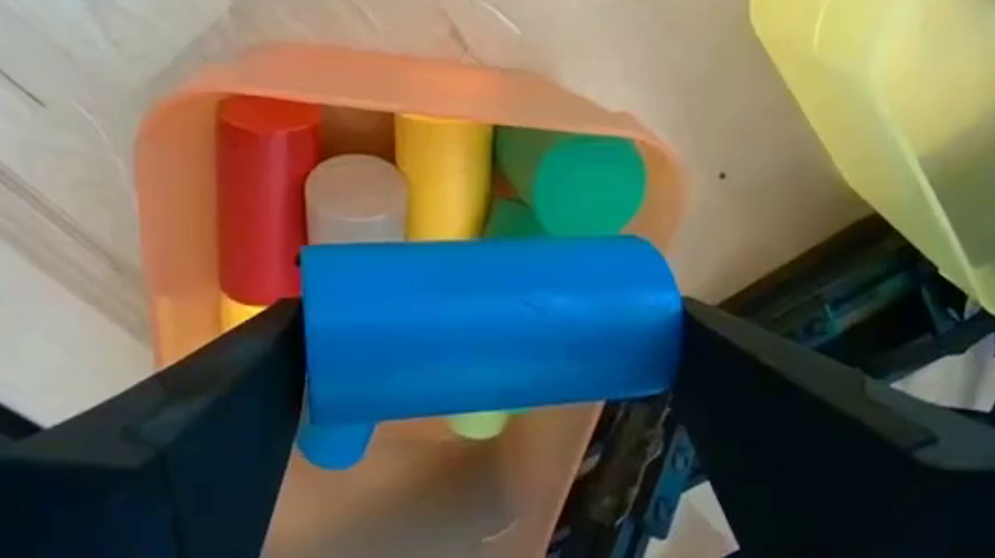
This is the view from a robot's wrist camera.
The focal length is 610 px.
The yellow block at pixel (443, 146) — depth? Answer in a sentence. The z-distance from the camera to the yellow block at pixel (443, 146) is 6.8 inches.
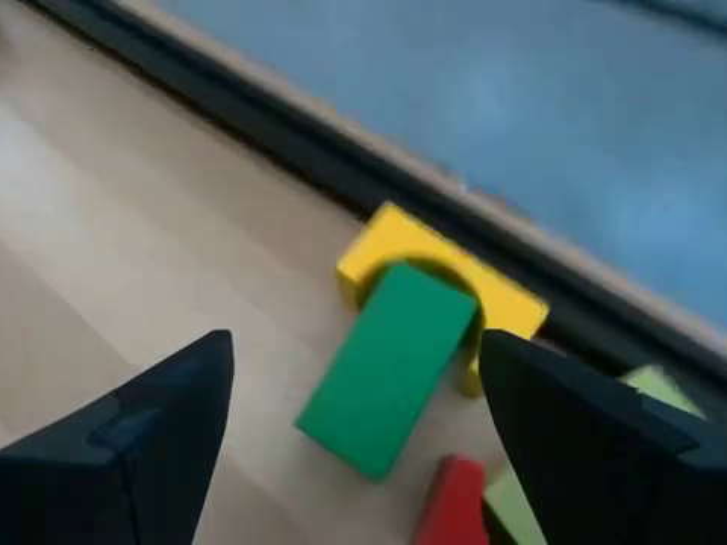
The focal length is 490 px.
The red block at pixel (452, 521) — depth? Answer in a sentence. The z-distance from the camera to the red block at pixel (452, 521) is 5.1 inches.
